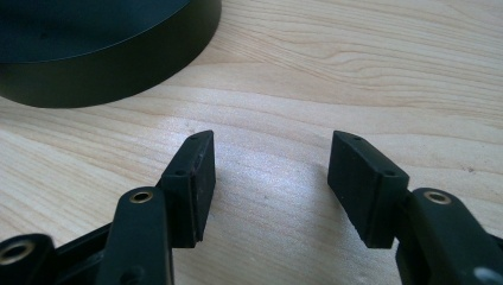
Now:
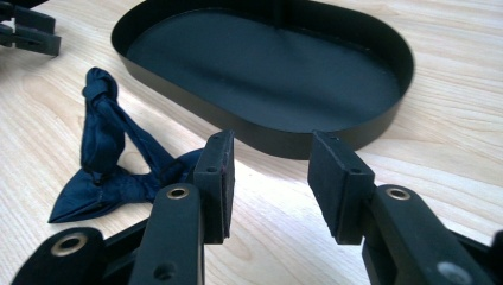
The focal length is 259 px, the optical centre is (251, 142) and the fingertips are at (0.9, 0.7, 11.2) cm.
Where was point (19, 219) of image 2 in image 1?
out of view
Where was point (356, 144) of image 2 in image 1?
[159, 76]
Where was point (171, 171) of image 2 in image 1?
out of view
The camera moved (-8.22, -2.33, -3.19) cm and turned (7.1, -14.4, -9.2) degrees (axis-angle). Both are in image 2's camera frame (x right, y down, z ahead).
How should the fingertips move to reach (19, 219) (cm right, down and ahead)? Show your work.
In image 1: out of view, so can't triangulate
Estimated depth ≈ 17.6 cm
Right of the camera ≈ -15.9 cm
Down from the camera ≈ 5.3 cm
Offset = (right, down, depth) - fingertips = (-15.9, 5.3, 17.6) - (0.9, 0.7, 11.2) = (-16.8, 4.6, 6.4) cm
Between the fingers? no
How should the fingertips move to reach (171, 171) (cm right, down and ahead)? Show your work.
In image 1: out of view, so can't triangulate
Estimated depth ≈ 15.3 cm
Right of the camera = (x - centre x) × depth / focal length = (171 - 251) × 15.3 / 259 = -4.7 cm
Down from the camera = (y - centre y) × depth / focal length = (171 - 142) × 15.3 / 259 = 1.7 cm
Offset = (right, down, depth) - fingertips = (-4.7, 1.7, 15.3) - (0.9, 0.7, 11.2) = (-5.6, 1.0, 4.1) cm
Between the fingers? no
